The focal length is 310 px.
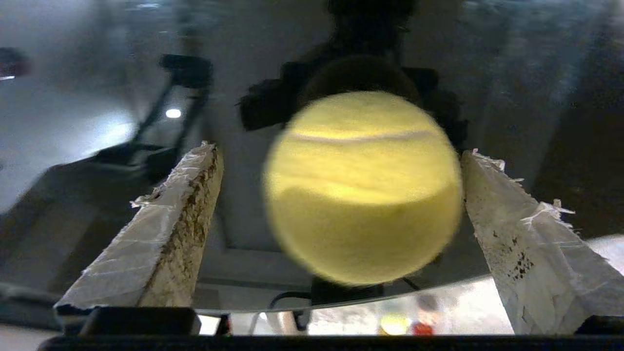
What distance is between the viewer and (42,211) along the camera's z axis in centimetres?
20.9

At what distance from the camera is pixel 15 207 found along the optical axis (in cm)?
21.1

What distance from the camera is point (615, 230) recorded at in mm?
171

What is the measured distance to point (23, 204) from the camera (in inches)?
8.24

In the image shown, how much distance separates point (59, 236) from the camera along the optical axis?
21.2 centimetres

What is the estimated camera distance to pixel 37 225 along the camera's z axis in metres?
0.212

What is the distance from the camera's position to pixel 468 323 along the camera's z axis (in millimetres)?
788

